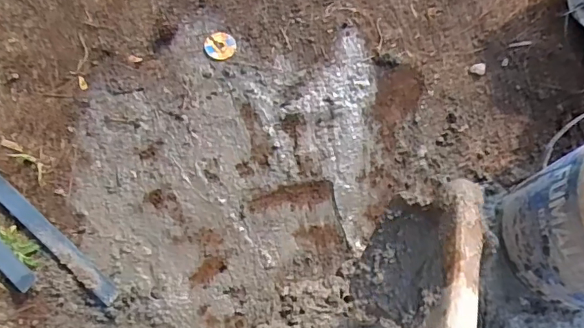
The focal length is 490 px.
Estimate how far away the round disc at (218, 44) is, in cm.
101.9
